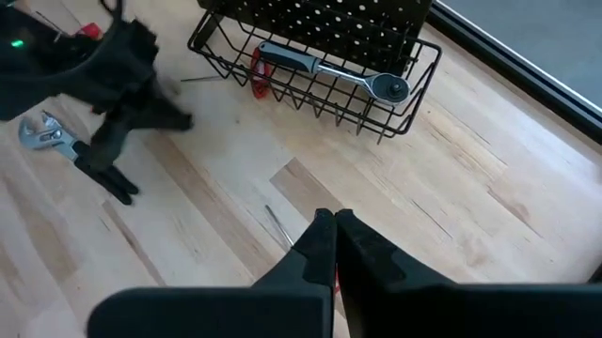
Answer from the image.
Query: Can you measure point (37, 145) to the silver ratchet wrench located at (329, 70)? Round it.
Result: 40 centimetres
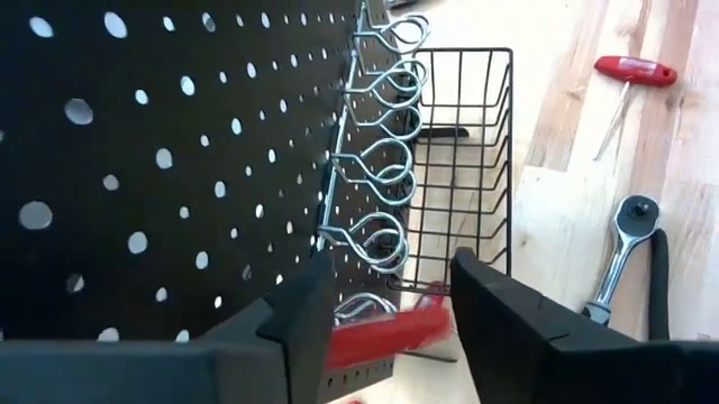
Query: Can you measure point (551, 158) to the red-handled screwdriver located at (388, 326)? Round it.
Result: 35 centimetres
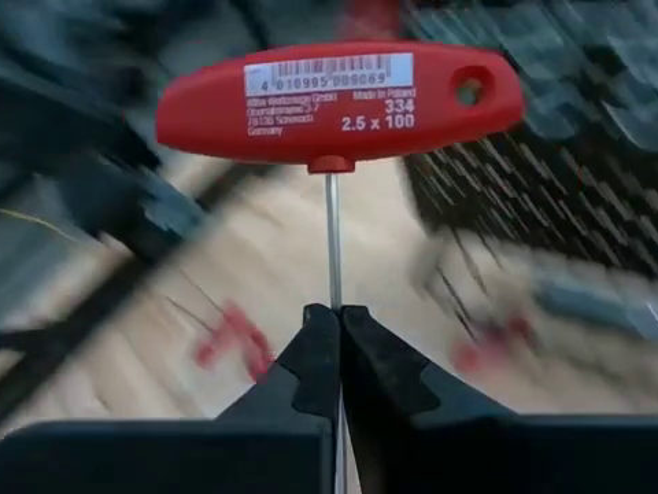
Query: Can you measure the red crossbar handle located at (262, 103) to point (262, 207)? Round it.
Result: 51 centimetres
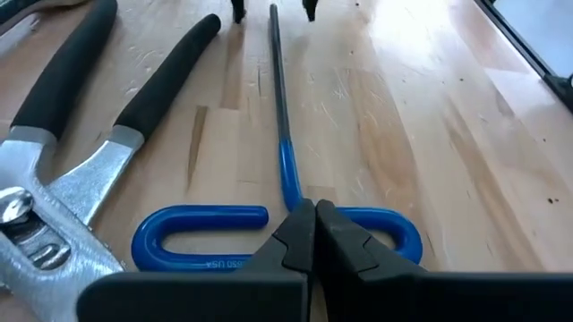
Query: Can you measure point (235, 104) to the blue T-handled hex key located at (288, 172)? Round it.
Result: 6 centimetres
